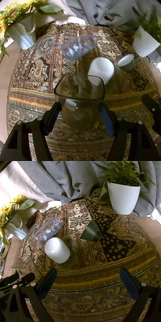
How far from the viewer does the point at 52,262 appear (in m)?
0.240

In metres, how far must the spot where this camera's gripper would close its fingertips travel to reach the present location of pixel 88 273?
0.081

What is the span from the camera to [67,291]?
177mm

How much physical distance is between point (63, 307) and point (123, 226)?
336 millimetres

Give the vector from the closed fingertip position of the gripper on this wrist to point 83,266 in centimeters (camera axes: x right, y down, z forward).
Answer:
(-0.4, 2.6, 8.3)

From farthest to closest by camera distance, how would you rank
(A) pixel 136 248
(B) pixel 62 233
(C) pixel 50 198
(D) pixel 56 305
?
(C) pixel 50 198 → (B) pixel 62 233 → (A) pixel 136 248 → (D) pixel 56 305

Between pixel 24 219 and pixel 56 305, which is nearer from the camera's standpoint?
pixel 56 305

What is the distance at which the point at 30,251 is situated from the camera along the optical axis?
0.301 metres

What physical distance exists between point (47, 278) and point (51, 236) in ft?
0.777

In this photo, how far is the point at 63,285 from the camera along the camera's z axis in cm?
18.9

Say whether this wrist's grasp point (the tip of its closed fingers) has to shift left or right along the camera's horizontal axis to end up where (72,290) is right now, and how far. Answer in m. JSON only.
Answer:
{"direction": "left", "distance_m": 0.036}

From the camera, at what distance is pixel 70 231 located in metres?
0.296

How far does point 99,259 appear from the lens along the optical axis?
8.19 inches

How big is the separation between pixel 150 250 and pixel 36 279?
40.9 centimetres

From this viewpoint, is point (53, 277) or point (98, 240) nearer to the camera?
point (53, 277)

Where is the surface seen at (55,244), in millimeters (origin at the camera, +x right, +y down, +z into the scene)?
(-68, 7, 204)

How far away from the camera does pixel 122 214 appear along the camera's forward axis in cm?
28.3

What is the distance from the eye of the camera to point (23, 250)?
12.63 inches

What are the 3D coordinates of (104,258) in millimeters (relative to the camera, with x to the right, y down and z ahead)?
(67, 47, 206)

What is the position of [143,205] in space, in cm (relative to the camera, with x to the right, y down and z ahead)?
(26.3, -16.2, 21.9)

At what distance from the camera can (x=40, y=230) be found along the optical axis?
27.0 cm

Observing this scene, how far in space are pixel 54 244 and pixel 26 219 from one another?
1.220ft

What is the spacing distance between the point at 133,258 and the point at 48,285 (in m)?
0.219

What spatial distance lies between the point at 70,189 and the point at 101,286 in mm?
428

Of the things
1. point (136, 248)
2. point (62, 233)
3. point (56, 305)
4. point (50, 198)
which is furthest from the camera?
point (50, 198)

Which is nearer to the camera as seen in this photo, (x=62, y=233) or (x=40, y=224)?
(x=62, y=233)

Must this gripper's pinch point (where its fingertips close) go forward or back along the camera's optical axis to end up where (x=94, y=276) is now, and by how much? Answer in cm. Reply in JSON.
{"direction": "forward", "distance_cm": 5.9}
